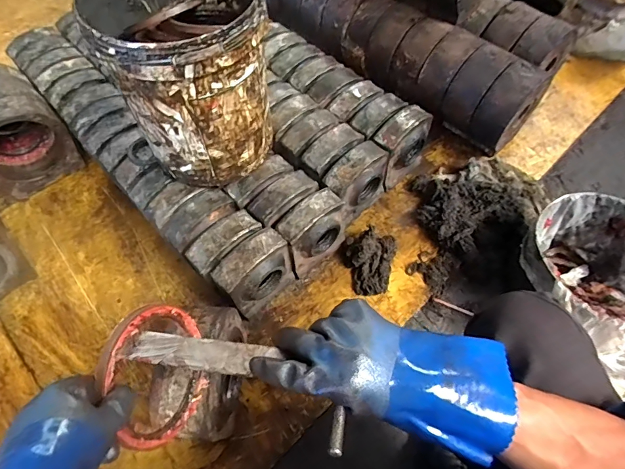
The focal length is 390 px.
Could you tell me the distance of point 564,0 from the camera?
133.2 centimetres

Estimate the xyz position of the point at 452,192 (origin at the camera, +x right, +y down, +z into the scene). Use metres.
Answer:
(0.357, -0.107, 1.008)

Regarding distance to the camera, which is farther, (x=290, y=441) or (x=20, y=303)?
(x=20, y=303)

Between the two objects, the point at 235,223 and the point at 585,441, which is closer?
the point at 585,441

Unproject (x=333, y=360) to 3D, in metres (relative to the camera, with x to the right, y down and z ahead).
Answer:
(0.018, 0.108, 0.339)

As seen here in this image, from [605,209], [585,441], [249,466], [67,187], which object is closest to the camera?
[585,441]

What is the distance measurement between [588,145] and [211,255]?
1141 mm

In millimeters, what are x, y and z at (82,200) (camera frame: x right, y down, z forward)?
(-631, -93, 1078)

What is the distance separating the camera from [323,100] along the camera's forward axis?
100.7 centimetres

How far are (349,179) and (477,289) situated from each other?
41.3 cm

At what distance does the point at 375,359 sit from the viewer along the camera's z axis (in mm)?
339

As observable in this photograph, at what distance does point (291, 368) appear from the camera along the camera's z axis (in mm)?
350

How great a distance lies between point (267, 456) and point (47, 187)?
36.05 inches

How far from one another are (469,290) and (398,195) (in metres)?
0.31

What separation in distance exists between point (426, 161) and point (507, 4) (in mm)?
477

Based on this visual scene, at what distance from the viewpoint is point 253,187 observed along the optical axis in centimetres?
86.6

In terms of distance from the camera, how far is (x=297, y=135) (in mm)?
936

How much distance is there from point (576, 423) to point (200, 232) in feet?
2.27

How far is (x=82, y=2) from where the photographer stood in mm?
637

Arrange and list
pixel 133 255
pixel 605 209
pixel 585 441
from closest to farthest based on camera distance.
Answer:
1. pixel 585 441
2. pixel 605 209
3. pixel 133 255

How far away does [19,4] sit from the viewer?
1528mm

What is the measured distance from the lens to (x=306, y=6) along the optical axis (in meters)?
1.21

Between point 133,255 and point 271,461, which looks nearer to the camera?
point 271,461
